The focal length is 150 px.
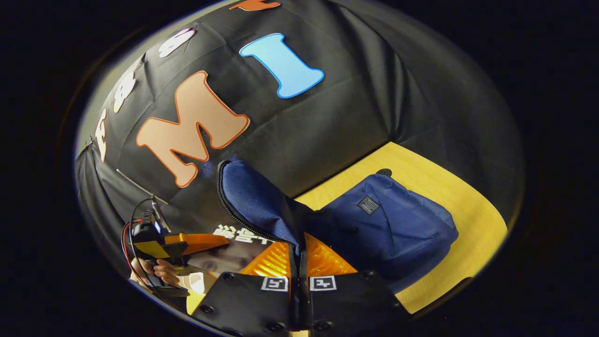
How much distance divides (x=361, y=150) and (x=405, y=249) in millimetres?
407

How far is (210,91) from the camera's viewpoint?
307mm

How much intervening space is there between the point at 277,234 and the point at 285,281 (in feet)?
0.174

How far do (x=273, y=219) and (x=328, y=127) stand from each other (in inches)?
15.60

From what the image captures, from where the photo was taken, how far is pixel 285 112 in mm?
393

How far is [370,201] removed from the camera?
31.6 cm

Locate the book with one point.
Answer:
(234,248)

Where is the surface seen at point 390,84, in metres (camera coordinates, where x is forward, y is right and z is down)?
(0.361, 0.316, -0.344)

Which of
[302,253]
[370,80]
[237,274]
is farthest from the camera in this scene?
[370,80]

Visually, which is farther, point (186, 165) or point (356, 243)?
point (186, 165)

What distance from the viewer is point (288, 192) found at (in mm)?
541

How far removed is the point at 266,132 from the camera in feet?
1.358

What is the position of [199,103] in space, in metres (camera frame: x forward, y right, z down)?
(0.315, -0.287, -0.223)

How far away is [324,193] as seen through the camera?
49.5 cm

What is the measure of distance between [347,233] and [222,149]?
0.425 meters

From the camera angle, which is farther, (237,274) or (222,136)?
(222,136)

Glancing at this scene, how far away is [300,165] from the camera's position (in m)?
0.490

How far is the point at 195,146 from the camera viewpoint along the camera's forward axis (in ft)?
1.240
